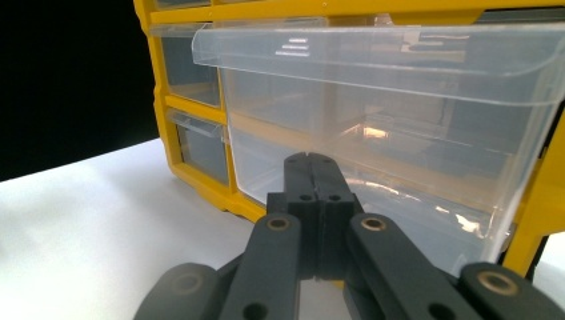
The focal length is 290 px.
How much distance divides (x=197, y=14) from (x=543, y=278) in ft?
1.226

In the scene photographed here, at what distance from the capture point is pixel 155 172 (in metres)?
0.437

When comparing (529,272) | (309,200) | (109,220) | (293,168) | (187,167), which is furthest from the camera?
(187,167)

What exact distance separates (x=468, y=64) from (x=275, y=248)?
0.068 m

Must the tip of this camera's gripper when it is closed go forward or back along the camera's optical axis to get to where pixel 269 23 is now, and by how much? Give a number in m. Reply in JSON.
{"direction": "forward", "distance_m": 0.098}

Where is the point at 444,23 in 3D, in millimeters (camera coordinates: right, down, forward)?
(77, -64, 136)

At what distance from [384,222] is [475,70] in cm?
4.6

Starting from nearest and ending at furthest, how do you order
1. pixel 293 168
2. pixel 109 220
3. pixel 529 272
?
pixel 293 168, pixel 529 272, pixel 109 220

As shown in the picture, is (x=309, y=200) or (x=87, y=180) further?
(x=87, y=180)

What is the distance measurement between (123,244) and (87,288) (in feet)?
0.178

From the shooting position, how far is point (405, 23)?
0.483ft

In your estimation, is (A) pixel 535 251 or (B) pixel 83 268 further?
(B) pixel 83 268

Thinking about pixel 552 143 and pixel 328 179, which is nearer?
pixel 328 179

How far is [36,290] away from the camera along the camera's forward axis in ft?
0.796

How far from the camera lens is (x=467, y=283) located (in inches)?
2.11

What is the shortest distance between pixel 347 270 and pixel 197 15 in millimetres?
264

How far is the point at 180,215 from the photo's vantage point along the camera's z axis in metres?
0.334

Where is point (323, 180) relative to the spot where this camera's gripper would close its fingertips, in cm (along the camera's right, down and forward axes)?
(0.5, 0.0, -1.7)

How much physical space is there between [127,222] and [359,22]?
1.018 ft

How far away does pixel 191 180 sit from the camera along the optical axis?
0.372m

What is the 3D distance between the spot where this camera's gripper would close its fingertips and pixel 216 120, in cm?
20.4

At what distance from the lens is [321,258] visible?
3.32 inches

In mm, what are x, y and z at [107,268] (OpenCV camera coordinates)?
(-159, 99, 262)

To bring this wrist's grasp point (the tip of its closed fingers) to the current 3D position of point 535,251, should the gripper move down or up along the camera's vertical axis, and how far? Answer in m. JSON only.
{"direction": "down", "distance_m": 0.037}

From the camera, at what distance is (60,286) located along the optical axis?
246 mm

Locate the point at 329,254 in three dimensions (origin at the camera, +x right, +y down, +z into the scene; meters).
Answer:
(0.014, 0.027, 0.084)

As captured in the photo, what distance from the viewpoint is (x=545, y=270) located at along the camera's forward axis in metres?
0.245
